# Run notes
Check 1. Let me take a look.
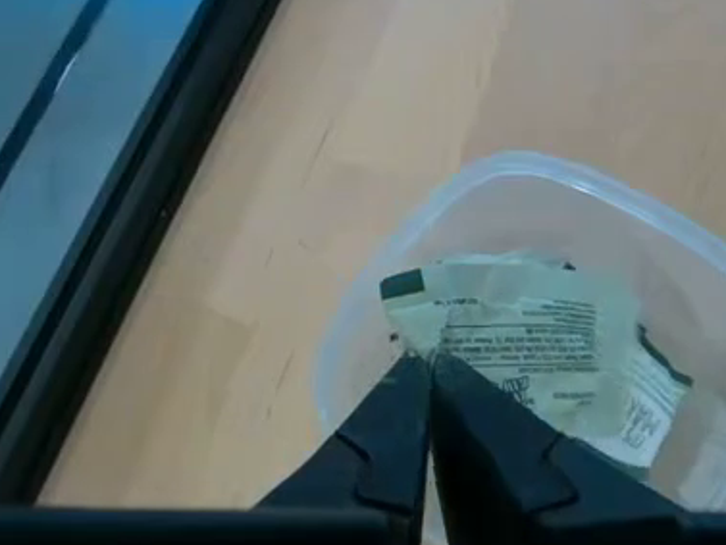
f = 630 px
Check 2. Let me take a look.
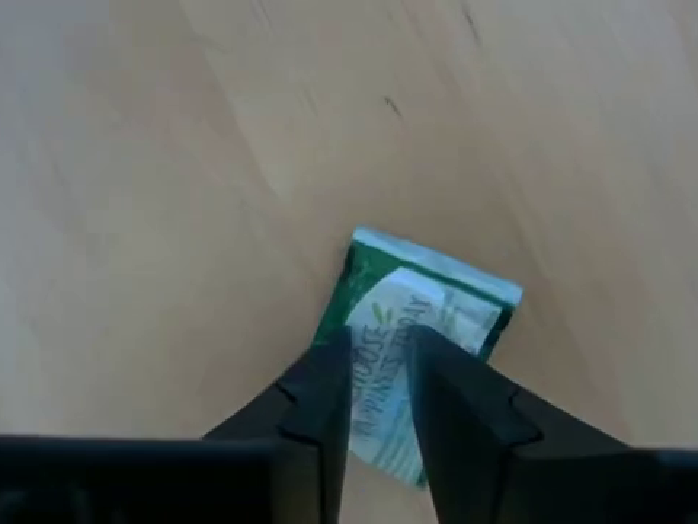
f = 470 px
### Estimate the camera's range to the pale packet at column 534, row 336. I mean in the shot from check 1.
It's roughly 5 inches from the lens.

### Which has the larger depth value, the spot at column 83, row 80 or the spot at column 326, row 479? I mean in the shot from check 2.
The spot at column 83, row 80 is further away.

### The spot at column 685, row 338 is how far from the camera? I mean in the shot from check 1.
The depth is 6 inches.

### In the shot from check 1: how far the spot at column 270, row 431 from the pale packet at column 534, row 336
My estimate is 4 inches.

